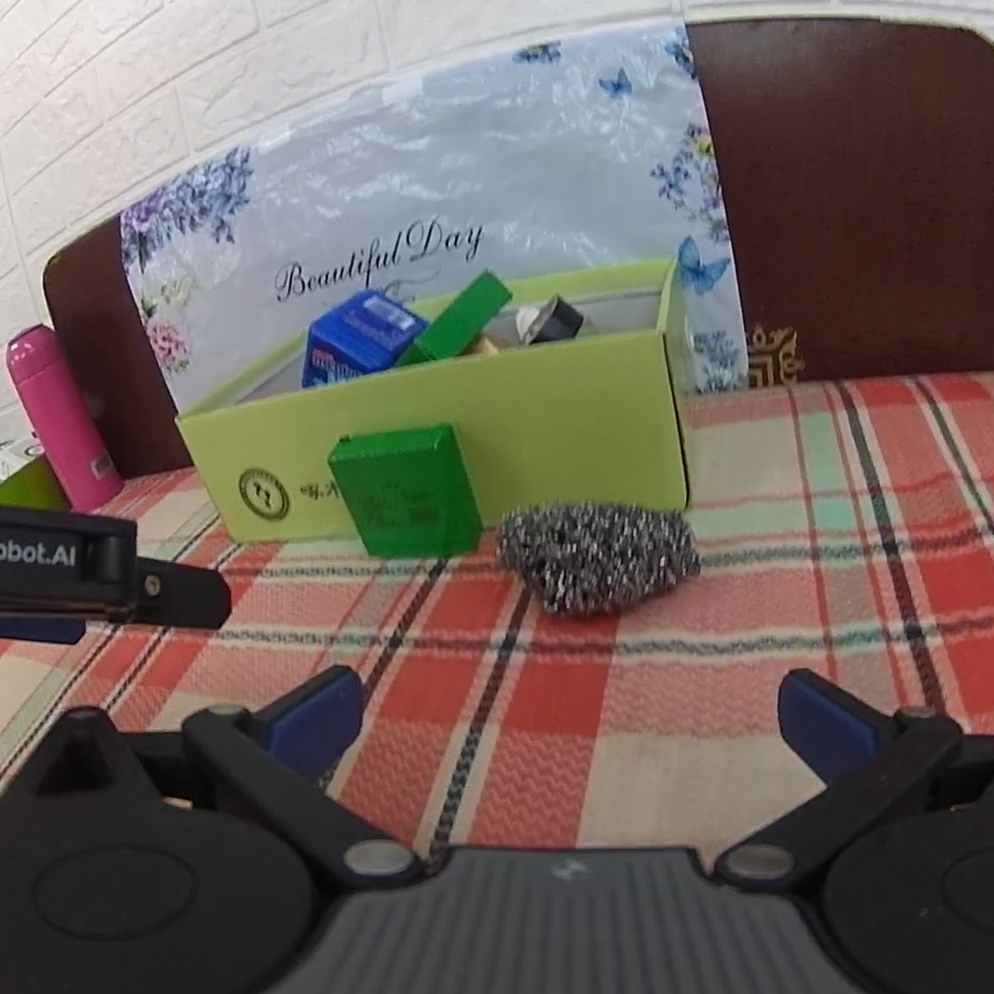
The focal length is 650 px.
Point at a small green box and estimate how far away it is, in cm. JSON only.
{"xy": [403, 486], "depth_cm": 29.1}
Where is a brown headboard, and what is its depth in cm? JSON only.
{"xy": [869, 146], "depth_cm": 32.1}
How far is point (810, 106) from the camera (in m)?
0.317
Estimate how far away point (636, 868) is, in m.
0.056
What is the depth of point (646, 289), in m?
0.391
